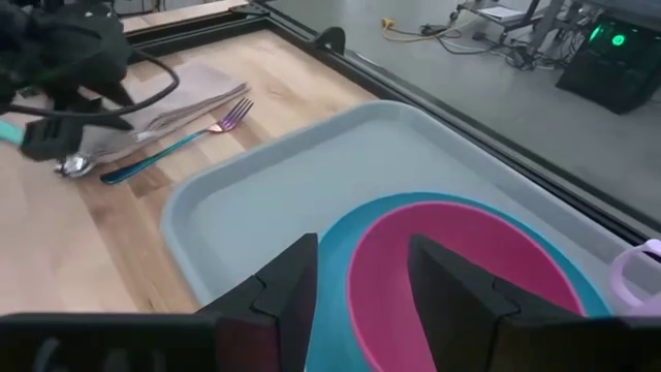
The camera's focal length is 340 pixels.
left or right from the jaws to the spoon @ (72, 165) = left
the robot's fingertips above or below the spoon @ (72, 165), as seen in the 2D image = below
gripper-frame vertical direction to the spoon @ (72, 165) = down
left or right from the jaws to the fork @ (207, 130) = left
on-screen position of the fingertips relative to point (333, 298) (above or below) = above
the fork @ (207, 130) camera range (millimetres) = 435
